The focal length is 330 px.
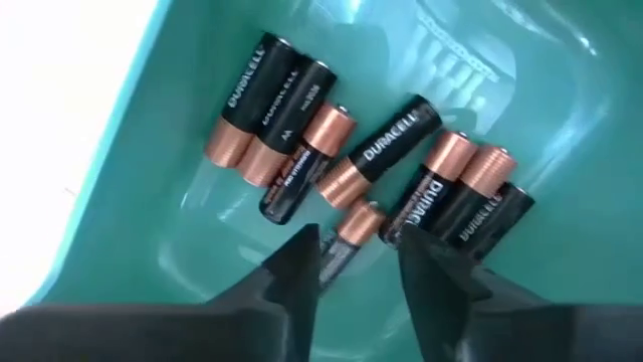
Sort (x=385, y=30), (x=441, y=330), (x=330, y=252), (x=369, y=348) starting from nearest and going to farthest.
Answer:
(x=441, y=330)
(x=385, y=30)
(x=330, y=252)
(x=369, y=348)

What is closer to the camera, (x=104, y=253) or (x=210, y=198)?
(x=104, y=253)

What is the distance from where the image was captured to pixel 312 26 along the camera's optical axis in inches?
4.31

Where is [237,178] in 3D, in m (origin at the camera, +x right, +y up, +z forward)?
(-0.035, 0.002, 0.130)

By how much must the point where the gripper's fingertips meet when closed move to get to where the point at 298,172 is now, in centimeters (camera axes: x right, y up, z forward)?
(-2.0, 2.3, 0.8)

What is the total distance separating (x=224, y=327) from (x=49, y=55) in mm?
141

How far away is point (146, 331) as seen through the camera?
3.5 cm

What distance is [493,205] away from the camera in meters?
0.12

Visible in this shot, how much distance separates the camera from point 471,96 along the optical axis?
114mm

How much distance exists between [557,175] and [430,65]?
63 millimetres

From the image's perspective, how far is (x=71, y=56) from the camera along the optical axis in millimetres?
120

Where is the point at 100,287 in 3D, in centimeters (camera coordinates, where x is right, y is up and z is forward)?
(-8.1, -3.7, 11.6)

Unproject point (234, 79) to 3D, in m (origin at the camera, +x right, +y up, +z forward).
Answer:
(-0.031, 0.036, 0.112)

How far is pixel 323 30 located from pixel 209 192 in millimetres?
76

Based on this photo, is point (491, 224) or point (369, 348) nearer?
point (491, 224)

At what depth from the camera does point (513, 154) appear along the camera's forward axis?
0.12 metres

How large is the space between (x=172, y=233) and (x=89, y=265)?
0.118 ft

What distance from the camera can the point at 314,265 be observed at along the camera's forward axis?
8.8 centimetres

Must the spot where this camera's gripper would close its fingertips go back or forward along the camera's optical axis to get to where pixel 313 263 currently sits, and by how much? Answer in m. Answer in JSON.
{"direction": "back", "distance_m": 0.021}

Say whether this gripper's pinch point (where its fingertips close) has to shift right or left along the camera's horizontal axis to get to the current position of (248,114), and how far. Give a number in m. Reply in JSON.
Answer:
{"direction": "left", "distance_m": 0.037}

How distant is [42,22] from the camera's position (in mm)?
117

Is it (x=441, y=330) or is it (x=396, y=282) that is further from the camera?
(x=396, y=282)

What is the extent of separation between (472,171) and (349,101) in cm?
5.1

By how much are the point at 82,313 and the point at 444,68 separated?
11.6 centimetres

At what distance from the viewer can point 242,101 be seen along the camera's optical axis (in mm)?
109

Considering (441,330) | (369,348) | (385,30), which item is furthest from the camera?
(369,348)

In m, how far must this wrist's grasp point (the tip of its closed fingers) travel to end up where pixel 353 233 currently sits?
0.02
